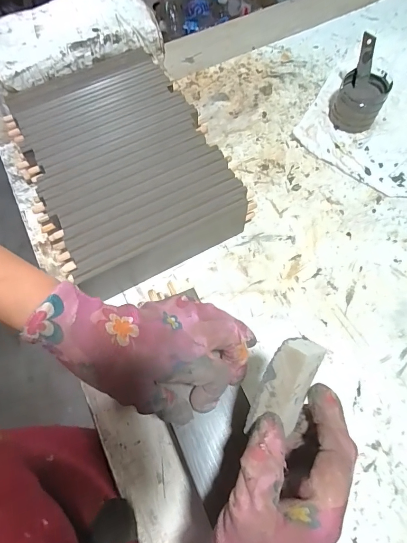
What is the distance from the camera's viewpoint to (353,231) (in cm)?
44.6

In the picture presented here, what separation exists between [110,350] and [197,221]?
190 mm

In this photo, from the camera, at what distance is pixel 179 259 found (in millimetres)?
427

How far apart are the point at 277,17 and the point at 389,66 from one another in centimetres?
21.6

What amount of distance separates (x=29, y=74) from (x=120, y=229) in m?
0.276

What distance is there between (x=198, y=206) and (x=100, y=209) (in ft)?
0.359

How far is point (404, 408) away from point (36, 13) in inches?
26.85

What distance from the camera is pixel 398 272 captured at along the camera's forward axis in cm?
42.1

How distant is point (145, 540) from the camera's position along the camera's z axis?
0.319 meters

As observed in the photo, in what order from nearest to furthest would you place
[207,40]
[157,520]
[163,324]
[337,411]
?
[337,411]
[163,324]
[157,520]
[207,40]

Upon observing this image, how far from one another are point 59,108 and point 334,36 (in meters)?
0.461

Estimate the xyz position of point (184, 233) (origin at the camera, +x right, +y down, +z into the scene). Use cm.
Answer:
(-2.0, -4.1, 38.2)

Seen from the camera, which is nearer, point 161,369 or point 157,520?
point 161,369

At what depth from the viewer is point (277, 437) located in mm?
210

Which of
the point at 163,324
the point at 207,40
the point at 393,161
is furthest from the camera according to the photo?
the point at 207,40

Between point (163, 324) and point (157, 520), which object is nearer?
point (163, 324)

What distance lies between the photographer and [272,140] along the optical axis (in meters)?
0.512

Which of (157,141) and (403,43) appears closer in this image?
(157,141)

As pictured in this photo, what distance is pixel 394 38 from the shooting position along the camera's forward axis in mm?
573

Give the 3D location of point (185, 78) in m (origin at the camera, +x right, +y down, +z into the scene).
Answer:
(-0.030, -0.313, 0.572)

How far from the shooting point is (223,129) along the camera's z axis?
0.525 metres

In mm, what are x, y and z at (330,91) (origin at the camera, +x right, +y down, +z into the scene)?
(190, -268, 525)

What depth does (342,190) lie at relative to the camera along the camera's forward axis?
469 millimetres
